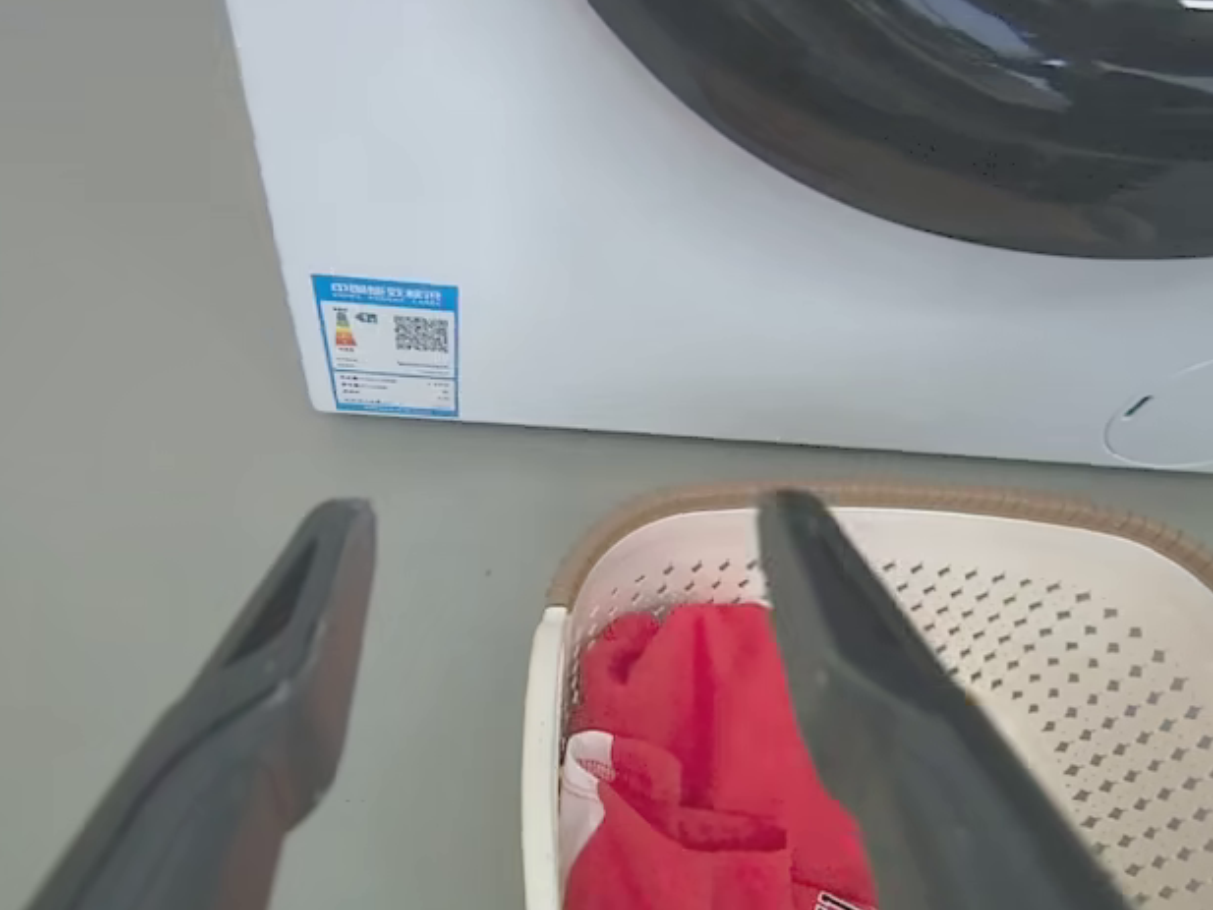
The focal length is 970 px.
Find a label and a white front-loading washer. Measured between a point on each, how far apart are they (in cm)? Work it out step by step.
Label: at (382, 315), depth ≈ 46.1 cm
White front-loading washer: at (915, 75), depth ≈ 30.7 cm
Offset in the image plane ≈ 21.2 cm
Depth offset = 46.1 - 30.7 = 15.4 cm
Total distance = √(offset in the image plane² + depth offset²) = √(21.2² + 15.4²) = 26.2 cm
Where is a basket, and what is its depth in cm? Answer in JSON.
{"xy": [1115, 649], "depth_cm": 42.1}
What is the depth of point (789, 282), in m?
0.429
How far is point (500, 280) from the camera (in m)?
0.435
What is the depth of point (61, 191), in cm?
64.0
